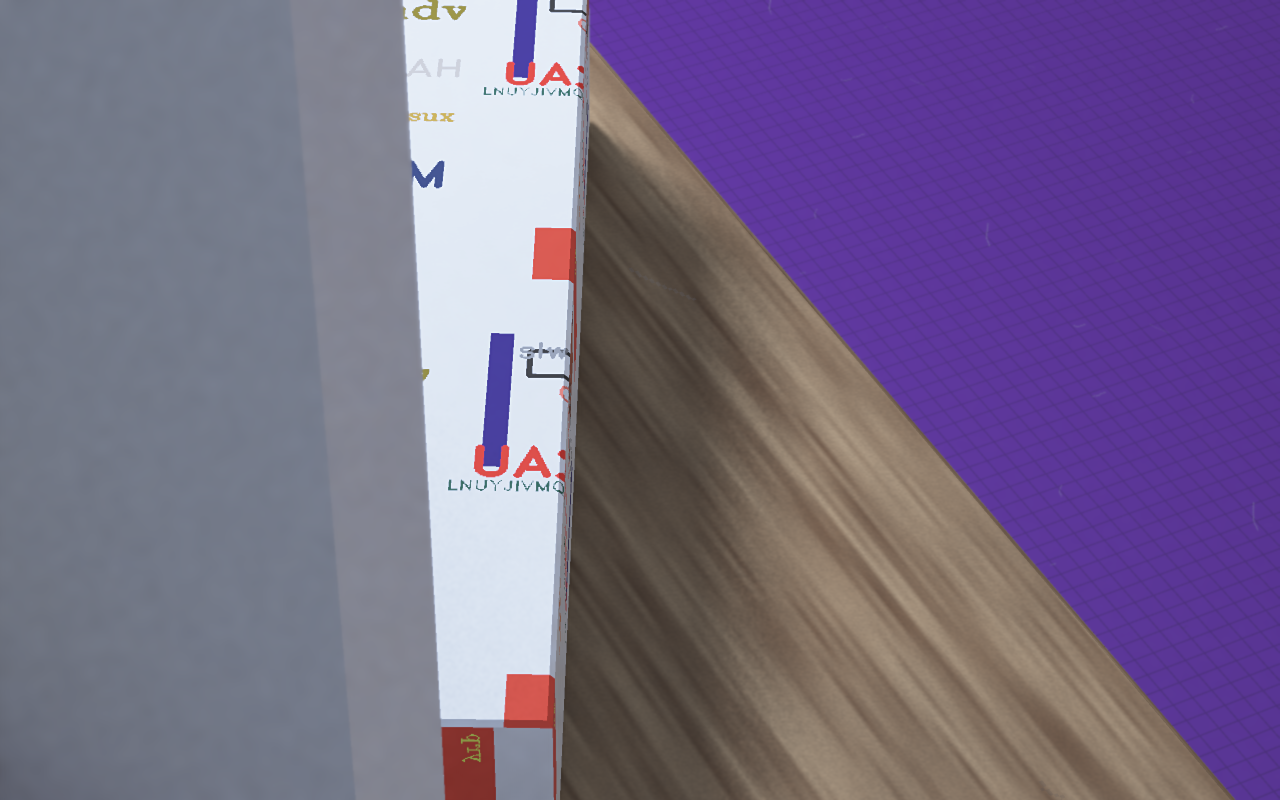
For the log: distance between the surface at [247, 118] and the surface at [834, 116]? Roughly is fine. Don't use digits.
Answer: One hundred eighty-eight centimetres.
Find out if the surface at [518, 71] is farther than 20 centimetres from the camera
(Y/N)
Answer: Y.
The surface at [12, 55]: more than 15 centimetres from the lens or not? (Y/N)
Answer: Y.
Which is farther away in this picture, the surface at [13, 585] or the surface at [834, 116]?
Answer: The surface at [834, 116].
